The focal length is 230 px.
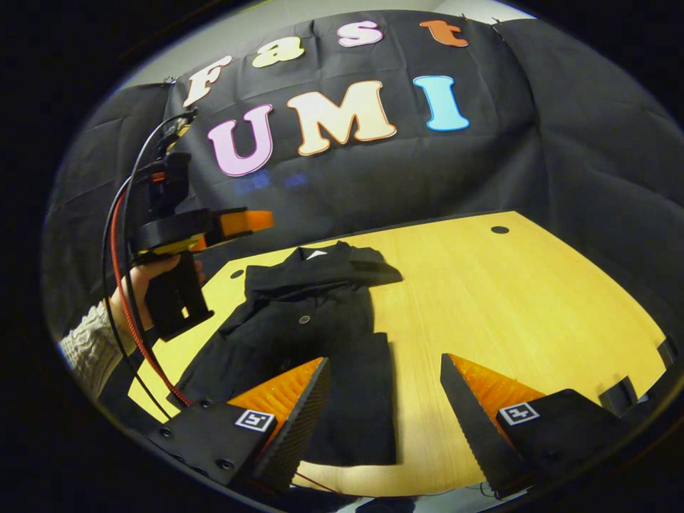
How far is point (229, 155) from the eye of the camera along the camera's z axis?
79.5 cm

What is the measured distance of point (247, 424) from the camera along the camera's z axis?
2.36 inches

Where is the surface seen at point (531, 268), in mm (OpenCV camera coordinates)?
(357, 15, 342)

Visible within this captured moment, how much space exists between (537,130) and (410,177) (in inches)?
25.39

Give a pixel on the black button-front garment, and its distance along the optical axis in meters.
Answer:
(303, 335), 0.353 meters

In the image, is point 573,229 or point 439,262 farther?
point 573,229

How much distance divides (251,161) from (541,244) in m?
0.981

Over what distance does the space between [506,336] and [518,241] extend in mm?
330

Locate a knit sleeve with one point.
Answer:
[84,349]

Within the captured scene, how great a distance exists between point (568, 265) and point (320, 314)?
49.8cm

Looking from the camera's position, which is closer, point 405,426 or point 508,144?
point 405,426

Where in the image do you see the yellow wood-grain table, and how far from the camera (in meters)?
(495,307), 0.292 meters

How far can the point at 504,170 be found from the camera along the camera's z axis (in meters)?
0.700

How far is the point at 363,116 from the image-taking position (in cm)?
69.7

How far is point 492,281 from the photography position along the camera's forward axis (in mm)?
347

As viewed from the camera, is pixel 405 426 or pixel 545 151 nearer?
pixel 405 426

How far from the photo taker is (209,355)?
34.5 cm

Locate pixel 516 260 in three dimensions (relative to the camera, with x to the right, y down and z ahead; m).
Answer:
(0.349, -0.001, 0.380)

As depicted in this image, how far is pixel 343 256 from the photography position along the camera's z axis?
48.8 centimetres

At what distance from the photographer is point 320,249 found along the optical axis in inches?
28.37
